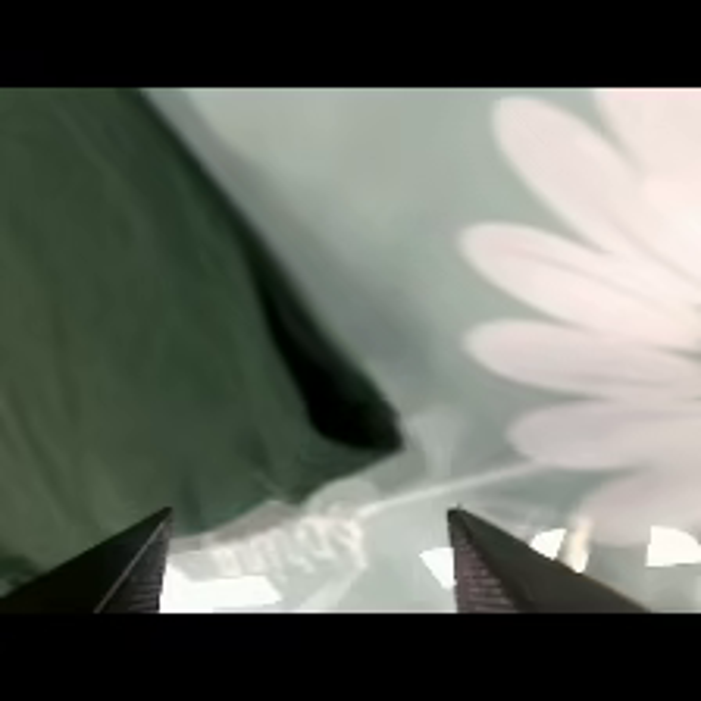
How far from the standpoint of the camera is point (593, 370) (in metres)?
0.140

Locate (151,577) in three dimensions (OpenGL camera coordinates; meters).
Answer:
(-0.037, -0.046, -0.176)

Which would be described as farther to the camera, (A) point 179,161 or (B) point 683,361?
(A) point 179,161

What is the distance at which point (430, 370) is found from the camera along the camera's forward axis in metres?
0.167

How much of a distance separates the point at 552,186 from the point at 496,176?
10 mm

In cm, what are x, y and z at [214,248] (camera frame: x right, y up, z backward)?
(-2.4, 3.8, -19.1)

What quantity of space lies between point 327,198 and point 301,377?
56mm

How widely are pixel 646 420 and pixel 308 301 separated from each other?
82mm

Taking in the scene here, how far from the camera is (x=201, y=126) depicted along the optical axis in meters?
0.168

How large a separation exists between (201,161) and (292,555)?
0.466 ft

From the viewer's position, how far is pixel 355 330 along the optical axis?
0.175 metres

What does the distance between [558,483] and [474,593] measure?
0.118ft

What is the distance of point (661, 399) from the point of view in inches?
5.30

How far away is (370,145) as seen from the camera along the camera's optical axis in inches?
5.64

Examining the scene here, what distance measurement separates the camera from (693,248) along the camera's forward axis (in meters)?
0.117

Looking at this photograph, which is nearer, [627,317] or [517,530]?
[627,317]

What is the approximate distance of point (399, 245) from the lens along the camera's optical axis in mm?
153

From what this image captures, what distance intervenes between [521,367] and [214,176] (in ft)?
0.283

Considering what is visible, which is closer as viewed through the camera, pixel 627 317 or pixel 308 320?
pixel 627 317

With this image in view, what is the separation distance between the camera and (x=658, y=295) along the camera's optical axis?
0.124 meters

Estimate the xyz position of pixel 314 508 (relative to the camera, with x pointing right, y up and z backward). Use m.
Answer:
(0.003, -0.038, -0.229)
